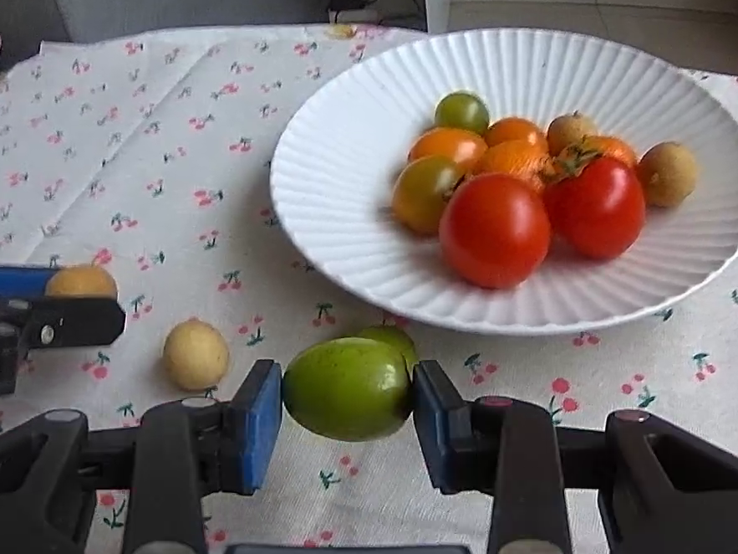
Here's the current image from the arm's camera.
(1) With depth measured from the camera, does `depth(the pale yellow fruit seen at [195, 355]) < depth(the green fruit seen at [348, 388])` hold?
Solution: no
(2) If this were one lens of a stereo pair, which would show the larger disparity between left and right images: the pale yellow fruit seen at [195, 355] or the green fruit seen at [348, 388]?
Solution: the green fruit
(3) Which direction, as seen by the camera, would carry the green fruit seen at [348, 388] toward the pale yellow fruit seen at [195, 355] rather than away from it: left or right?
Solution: left
